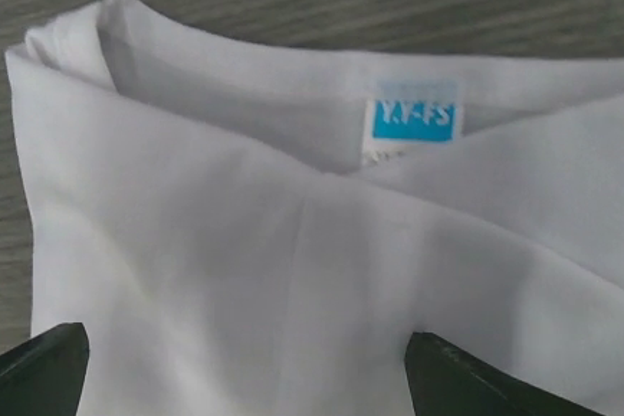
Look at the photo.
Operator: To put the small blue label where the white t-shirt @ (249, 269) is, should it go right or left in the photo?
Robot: left
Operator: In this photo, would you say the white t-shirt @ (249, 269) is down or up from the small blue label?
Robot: down
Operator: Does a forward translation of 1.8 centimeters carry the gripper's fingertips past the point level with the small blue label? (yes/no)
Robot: no
